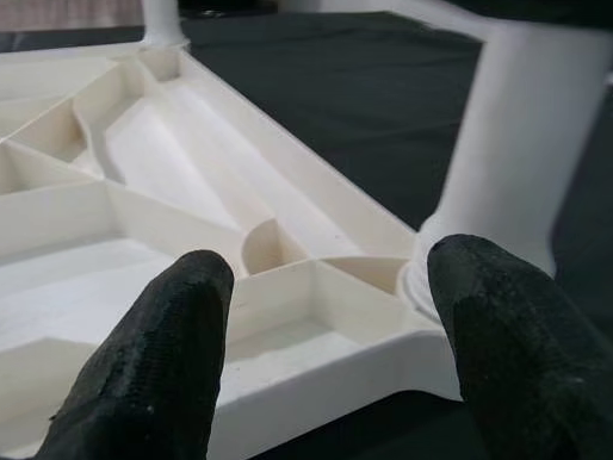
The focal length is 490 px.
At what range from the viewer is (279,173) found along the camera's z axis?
29.6cm

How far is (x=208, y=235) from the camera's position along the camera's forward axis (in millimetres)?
214

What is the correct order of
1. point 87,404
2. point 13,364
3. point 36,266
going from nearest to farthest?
1. point 87,404
2. point 13,364
3. point 36,266

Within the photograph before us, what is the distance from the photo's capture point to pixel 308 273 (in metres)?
0.185

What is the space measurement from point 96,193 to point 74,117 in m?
0.120

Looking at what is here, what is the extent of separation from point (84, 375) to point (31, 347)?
0.097 metres

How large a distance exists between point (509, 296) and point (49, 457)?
0.064m

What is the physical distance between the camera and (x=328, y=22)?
83.9 centimetres

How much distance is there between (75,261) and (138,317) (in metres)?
0.170

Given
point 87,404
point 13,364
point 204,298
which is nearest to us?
point 87,404

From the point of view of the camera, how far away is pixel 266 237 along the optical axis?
213 mm

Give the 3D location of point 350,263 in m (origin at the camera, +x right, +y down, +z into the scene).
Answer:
(0.018, 0.013, 0.196)

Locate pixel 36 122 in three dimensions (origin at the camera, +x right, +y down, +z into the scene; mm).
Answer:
(-159, -64, 279)

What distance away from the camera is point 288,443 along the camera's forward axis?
0.529 ft

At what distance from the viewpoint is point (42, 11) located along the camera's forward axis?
926mm

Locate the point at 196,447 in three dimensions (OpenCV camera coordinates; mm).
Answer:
(-16, 31, 70)

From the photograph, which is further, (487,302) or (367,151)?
(367,151)

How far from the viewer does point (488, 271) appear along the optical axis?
78mm

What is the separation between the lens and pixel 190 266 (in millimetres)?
87

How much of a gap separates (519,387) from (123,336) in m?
0.055

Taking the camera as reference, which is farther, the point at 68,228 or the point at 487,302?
the point at 68,228

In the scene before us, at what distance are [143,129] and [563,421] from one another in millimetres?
342

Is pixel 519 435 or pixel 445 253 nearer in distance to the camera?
pixel 519 435
